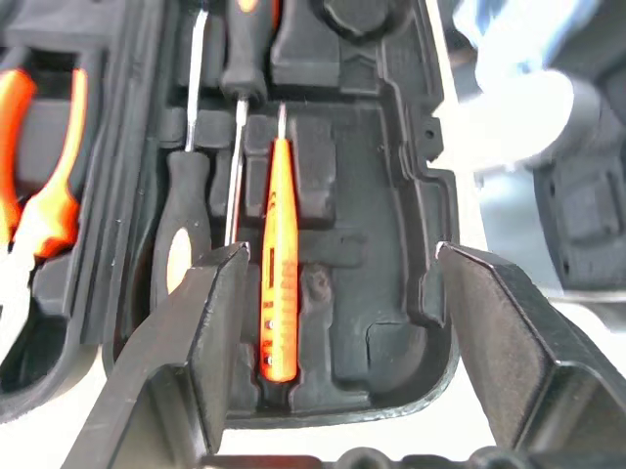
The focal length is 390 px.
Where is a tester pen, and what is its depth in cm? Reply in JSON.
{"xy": [278, 255], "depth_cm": 15.9}
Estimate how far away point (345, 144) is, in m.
0.201
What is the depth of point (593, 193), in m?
0.316
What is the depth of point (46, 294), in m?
0.148
